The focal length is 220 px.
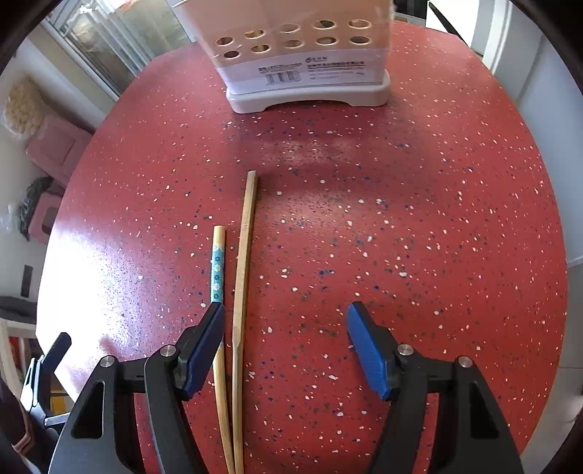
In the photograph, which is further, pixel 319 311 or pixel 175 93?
pixel 175 93

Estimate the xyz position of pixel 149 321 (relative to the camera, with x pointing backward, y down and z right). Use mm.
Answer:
(-151, 58, -110)

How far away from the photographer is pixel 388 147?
145 millimetres

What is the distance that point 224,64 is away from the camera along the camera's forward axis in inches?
5.12

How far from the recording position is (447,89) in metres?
0.15

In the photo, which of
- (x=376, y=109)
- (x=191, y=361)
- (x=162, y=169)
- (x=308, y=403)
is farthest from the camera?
(x=162, y=169)

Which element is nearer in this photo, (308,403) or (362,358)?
(362,358)

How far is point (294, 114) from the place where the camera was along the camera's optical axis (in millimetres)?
172

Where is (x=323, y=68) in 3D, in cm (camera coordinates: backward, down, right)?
(-12.9, -14.0, 2.8)

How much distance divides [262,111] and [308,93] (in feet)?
0.16

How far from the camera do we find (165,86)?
0.26 meters

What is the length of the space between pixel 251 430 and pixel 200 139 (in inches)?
9.82

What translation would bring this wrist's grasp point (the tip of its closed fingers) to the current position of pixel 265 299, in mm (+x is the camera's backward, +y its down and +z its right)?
(-7, -6, -13)

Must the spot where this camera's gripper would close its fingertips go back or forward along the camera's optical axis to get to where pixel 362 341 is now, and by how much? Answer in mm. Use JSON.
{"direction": "back", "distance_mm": 40}

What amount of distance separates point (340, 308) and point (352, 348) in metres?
0.03

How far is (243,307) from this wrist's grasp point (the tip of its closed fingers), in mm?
27

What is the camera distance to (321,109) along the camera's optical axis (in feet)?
0.55

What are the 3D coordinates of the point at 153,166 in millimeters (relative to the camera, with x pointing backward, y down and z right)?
(-197, -88, -141)

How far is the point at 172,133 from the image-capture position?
20.6 centimetres

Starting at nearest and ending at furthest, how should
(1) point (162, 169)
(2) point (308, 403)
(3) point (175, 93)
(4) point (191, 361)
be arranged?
(4) point (191, 361) < (2) point (308, 403) < (1) point (162, 169) < (3) point (175, 93)

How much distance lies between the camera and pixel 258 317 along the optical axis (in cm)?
13.4

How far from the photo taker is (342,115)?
0.16 m

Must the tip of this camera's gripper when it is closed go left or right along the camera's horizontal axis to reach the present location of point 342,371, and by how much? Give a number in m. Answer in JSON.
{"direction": "right", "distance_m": 0.032}

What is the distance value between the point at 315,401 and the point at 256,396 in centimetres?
3.8

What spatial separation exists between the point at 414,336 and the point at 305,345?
6.7 centimetres

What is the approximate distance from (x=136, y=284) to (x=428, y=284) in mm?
223
